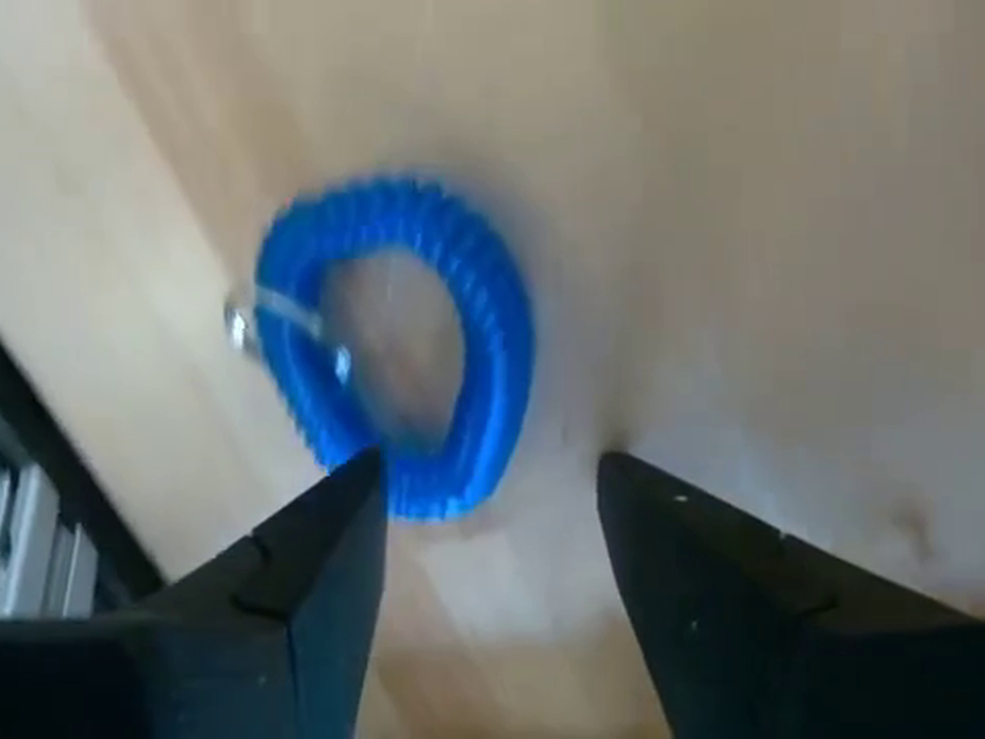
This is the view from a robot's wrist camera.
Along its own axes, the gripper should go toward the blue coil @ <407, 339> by 1.6 cm left and 2.2 cm up.
